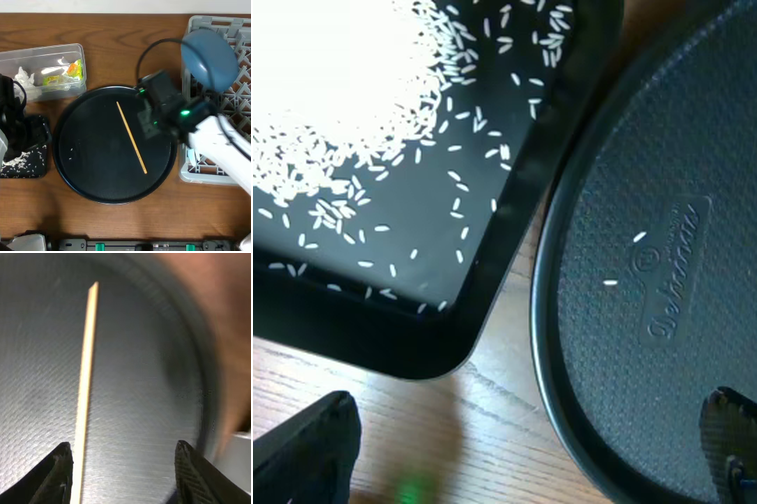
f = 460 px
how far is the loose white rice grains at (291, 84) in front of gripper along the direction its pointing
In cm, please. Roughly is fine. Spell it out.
thirteen centimetres
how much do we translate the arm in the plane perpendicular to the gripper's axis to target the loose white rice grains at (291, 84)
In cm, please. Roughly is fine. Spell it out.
left by ten centimetres; up by five centimetres
